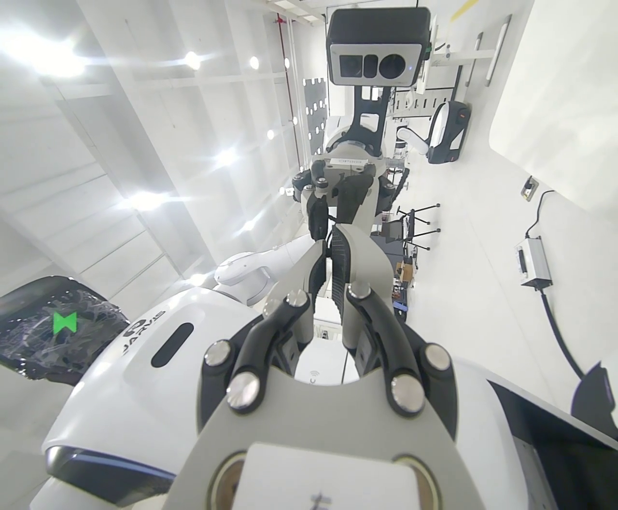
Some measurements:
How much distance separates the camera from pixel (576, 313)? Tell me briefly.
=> Roughly 0.94 m.
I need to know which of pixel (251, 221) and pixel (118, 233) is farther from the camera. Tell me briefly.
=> Pixel (251, 221), I'd say.
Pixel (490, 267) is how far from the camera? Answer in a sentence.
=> It's 1.67 m away.
